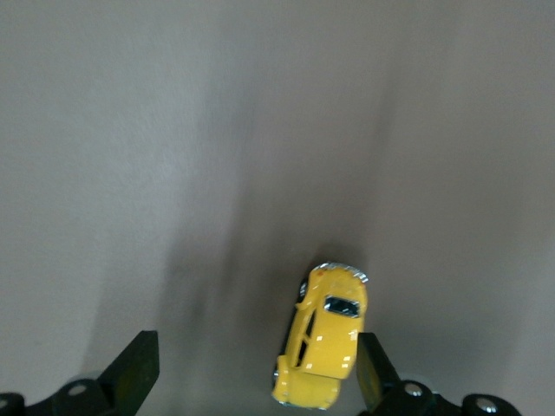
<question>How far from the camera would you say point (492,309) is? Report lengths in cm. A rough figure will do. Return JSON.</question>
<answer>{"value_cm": 28}</answer>
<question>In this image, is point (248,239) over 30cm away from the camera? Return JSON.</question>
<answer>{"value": false}</answer>
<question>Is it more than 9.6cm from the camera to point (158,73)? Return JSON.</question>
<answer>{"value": true}</answer>
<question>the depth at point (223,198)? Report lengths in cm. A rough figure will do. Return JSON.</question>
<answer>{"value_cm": 23}</answer>
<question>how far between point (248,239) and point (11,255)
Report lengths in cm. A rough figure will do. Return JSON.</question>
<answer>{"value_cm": 15}</answer>
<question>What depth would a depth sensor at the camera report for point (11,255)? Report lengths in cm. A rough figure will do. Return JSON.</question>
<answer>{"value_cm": 21}</answer>
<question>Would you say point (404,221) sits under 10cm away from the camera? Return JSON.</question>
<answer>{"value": false}</answer>
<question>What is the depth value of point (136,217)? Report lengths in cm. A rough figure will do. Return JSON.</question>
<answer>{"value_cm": 22}</answer>
